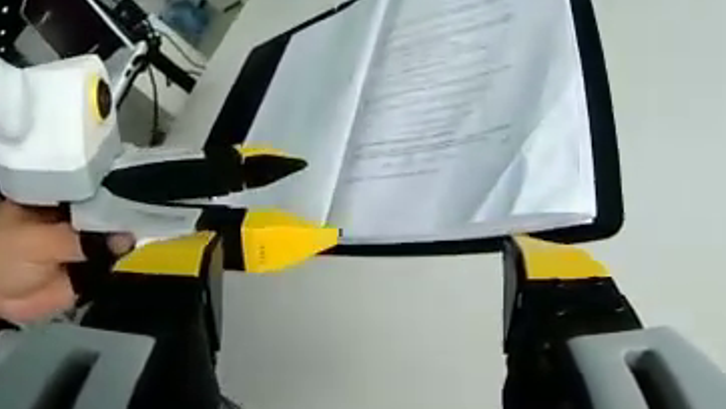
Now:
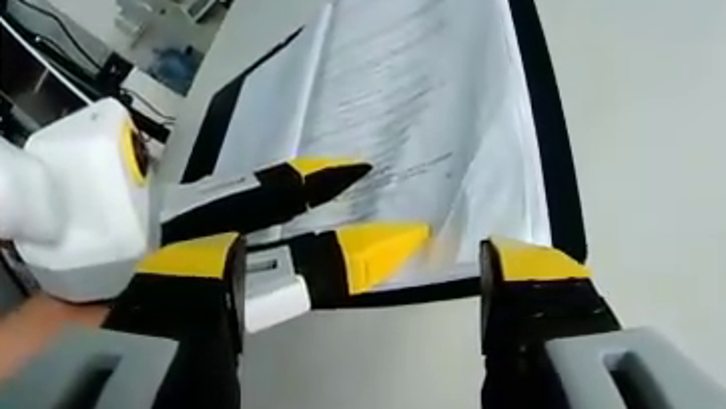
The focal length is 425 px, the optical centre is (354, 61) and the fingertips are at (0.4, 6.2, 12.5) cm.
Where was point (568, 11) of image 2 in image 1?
[622, 21]
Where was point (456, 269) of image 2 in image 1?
[507, 224]
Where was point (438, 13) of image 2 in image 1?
[506, 4]
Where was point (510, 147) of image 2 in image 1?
[568, 126]
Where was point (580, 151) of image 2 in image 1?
[625, 140]
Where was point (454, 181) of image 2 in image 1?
[510, 149]
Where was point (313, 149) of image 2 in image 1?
[374, 108]
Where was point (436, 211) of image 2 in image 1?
[490, 174]
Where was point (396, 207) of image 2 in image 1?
[453, 167]
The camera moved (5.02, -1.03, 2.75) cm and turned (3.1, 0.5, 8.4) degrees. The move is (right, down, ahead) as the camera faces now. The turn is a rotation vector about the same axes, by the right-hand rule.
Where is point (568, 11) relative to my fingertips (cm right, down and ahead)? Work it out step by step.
Same point in image 1: (622, 21)
Lens distortion: too large to triangulate
Estimated depth ~ 21.7 cm
Right of the camera ~ 12.1 cm
Down from the camera ~ -2.9 cm
Offset = (right, down, depth) - fingertips = (12.1, -2.9, 21.7) - (0.4, 6.2, 12.5) = (11.7, -9.1, 9.2) cm
Is that point where the fingertips would close? no
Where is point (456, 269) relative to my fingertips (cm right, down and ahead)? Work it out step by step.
Same point in image 1: (507, 224)
Lens distortion: too large to triangulate
Estimated depth ~ 16.9 cm
Right of the camera ~ 4.5 cm
Down from the camera ~ 9.3 cm
Offset = (right, down, depth) - fingertips = (4.5, 9.3, 16.9) - (0.4, 6.2, 12.5) = (4.1, 3.1, 4.4) cm
Is that point where the fingertips would close? no
